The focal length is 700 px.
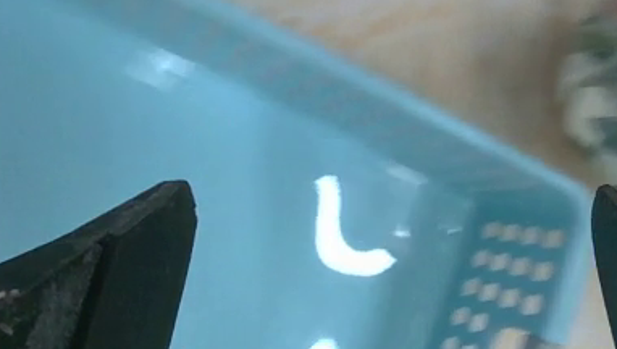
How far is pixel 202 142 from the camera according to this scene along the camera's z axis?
32.3 cm

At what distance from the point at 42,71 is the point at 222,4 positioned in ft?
0.342

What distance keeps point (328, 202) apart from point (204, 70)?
0.085 m

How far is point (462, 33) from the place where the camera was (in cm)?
36.0

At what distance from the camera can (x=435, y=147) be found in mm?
297

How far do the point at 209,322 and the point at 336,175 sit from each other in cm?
8.8

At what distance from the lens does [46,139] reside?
1.004 ft

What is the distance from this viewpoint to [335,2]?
342mm

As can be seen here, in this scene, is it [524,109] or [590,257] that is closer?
[590,257]

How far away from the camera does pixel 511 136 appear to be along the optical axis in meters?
0.368

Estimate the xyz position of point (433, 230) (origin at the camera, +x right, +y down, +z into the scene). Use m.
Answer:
(0.064, 0.028, 0.354)

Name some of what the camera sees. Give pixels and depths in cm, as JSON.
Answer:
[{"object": "basket", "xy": [226, 41], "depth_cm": 26.9}]

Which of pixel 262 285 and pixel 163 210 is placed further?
pixel 262 285

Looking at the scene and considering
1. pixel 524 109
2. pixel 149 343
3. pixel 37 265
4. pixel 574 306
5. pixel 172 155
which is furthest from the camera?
pixel 524 109

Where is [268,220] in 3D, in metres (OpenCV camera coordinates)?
(-0.017, 0.021, 0.331)

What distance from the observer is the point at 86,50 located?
31.0cm

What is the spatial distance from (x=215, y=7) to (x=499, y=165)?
0.131 metres

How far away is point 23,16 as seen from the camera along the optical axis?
30.3 centimetres
